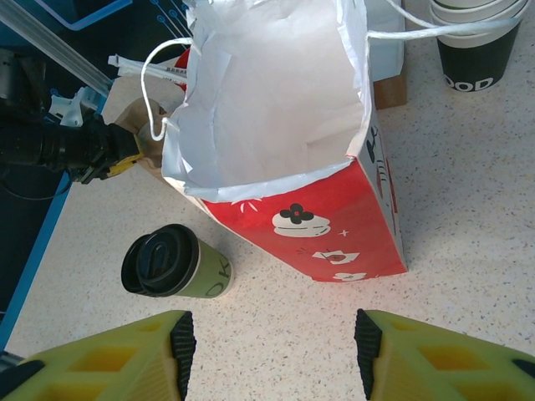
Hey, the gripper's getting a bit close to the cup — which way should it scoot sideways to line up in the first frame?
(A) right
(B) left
B
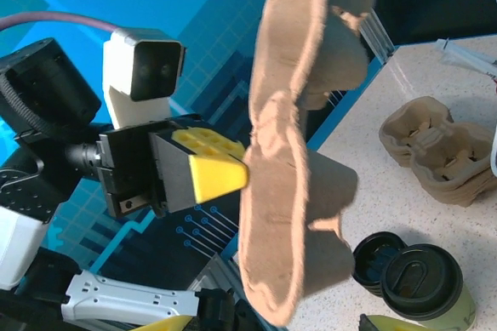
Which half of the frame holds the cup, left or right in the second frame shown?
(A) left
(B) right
B
